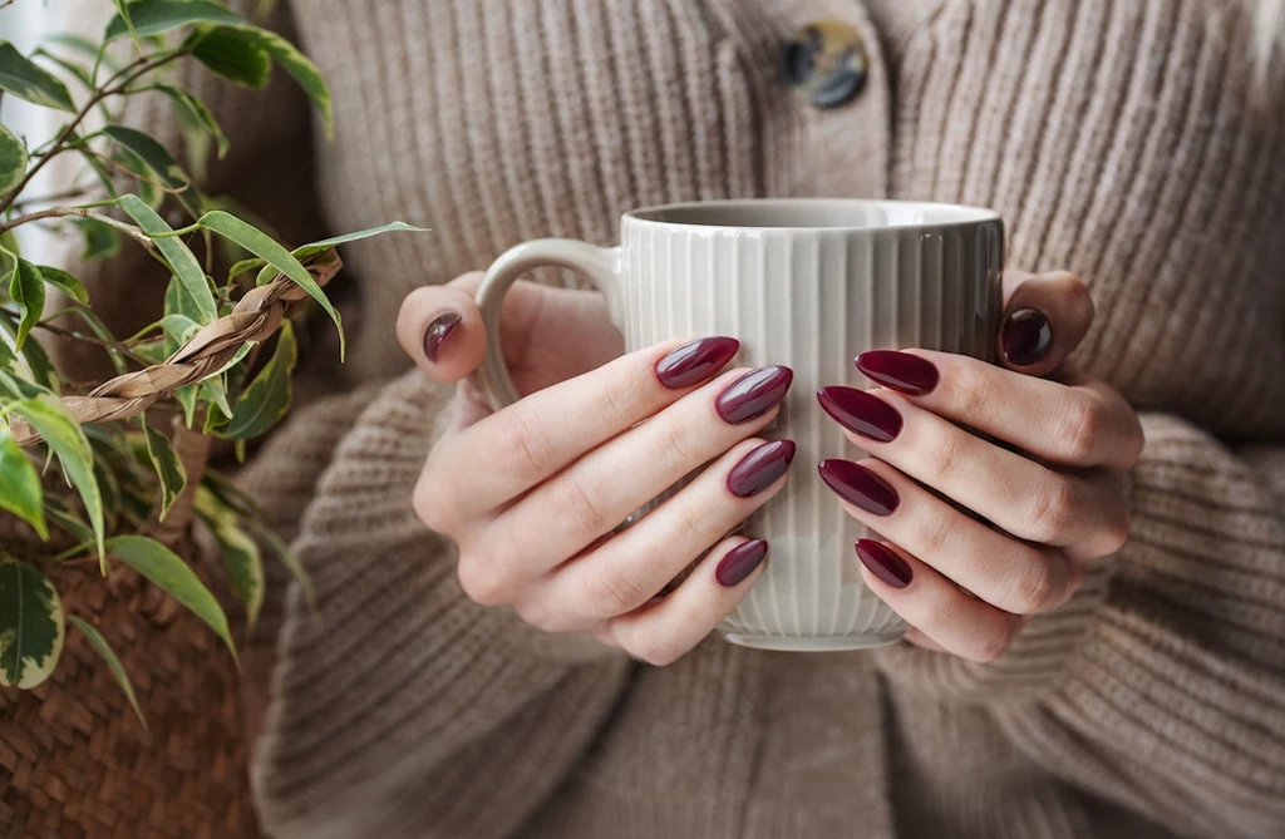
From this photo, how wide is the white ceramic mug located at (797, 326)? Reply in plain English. Width-wise, the white ceramic mug located at (797, 326) comes in at 10.4cm.
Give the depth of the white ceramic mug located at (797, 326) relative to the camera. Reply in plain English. The z-distance from the camera to the white ceramic mug located at (797, 326) is 37.3cm.
